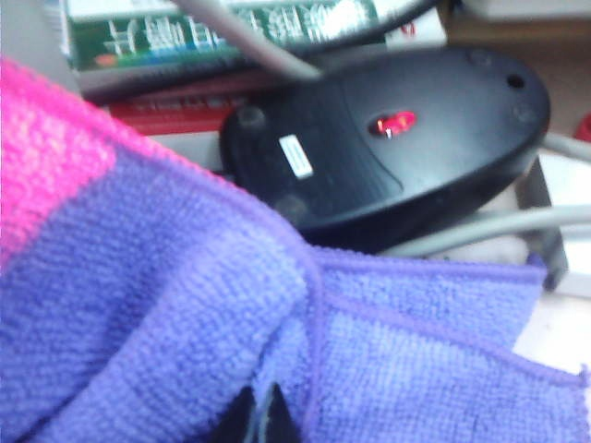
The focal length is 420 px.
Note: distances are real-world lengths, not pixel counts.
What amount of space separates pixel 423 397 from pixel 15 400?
8.8 cm

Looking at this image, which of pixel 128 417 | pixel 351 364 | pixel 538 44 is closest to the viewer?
pixel 128 417

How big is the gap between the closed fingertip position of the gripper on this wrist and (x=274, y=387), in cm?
0.6

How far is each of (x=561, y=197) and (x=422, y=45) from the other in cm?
7.1

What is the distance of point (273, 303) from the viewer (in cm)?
8.8

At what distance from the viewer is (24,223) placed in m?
0.081

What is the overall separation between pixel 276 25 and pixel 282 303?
96 millimetres

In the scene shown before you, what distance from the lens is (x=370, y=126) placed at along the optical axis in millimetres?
123

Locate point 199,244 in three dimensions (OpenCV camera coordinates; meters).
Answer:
(-0.022, 0.005, 0.088)

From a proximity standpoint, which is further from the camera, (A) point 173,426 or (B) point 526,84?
(B) point 526,84

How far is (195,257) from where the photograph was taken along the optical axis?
8.7 cm

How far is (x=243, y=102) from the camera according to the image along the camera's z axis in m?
0.129

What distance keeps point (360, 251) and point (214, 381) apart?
0.054m

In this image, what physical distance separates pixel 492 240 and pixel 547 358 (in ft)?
0.140

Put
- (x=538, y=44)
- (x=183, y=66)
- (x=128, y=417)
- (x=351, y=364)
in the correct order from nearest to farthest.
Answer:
(x=128, y=417) → (x=351, y=364) → (x=183, y=66) → (x=538, y=44)

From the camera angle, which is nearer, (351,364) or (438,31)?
(351,364)

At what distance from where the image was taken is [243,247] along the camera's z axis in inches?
3.48

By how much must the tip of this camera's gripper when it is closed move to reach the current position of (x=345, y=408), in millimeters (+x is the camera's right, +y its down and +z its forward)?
(19, 6, 4)

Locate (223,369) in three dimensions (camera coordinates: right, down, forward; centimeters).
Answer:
(-1.6, 2.9, 8.4)

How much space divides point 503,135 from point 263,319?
0.294 feet

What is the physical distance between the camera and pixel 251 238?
90 mm

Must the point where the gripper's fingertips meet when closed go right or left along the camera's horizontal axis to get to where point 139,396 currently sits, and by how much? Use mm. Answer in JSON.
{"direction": "left", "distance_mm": 21}

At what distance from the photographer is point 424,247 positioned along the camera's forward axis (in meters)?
0.124

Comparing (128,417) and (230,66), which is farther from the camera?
(230,66)

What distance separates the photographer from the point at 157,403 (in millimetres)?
80

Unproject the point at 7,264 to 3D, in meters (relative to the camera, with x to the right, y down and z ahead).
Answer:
(-0.056, 0.008, 0.080)
